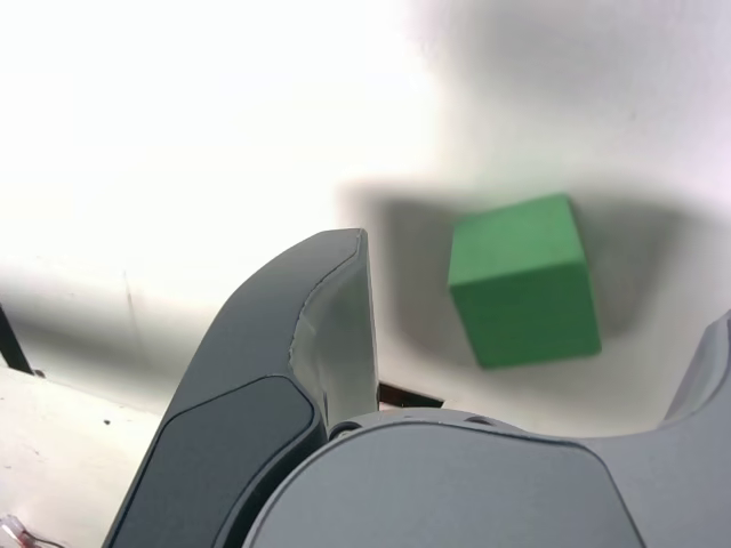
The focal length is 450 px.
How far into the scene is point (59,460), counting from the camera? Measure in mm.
Approx. 404 millimeters.
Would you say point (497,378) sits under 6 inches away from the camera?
No.
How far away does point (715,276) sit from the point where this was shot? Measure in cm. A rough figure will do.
Approx. 16 centimeters.
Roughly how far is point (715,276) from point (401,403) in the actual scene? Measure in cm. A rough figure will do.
Approx. 15 centimeters.
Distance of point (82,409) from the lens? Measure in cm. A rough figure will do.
Approx. 33 centimeters.
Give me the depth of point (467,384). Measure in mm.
Approx. 224 millimeters.
